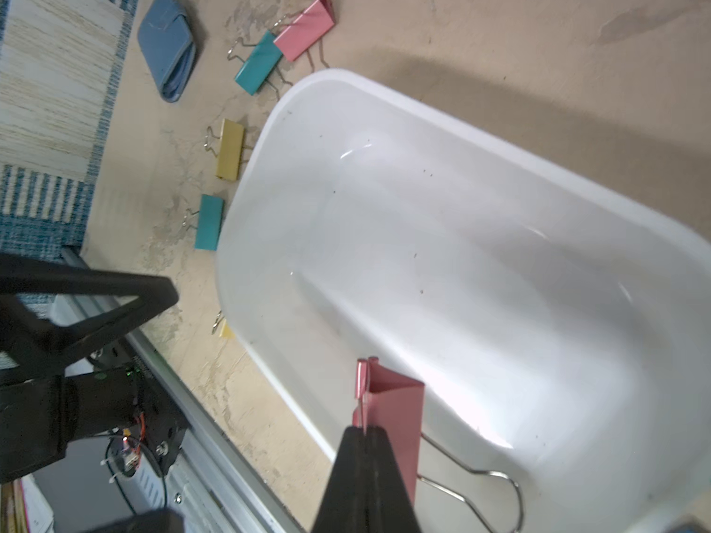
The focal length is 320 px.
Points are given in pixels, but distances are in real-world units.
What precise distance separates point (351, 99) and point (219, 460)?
0.325 metres

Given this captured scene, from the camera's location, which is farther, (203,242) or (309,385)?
(203,242)

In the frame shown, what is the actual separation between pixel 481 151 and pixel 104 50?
62.0 cm

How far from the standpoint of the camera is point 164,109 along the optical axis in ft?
1.309

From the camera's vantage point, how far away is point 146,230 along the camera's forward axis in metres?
0.409

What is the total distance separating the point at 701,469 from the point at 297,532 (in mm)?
272

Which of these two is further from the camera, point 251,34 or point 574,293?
point 251,34

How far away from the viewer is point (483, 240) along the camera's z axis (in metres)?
0.192

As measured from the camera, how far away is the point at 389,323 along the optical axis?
8.69 inches

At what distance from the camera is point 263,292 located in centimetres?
23.6

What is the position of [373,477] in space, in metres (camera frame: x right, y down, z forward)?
(0.004, 0.046, 0.074)

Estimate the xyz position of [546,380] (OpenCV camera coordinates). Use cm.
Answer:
(10.5, 5.8, 17.2)

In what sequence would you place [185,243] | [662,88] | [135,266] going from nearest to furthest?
[662,88]
[185,243]
[135,266]

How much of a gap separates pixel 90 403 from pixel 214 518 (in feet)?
0.552

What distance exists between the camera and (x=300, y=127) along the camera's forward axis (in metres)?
0.211

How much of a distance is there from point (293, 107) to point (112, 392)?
0.350m

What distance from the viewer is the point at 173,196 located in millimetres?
379

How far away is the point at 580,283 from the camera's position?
0.165 meters

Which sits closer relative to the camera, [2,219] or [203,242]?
[203,242]

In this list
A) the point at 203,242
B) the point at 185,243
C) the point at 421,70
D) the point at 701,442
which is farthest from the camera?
the point at 185,243

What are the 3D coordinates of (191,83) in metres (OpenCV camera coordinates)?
(-0.188, -0.196, 0.370)

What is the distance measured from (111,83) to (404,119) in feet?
1.880

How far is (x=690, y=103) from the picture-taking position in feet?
0.477
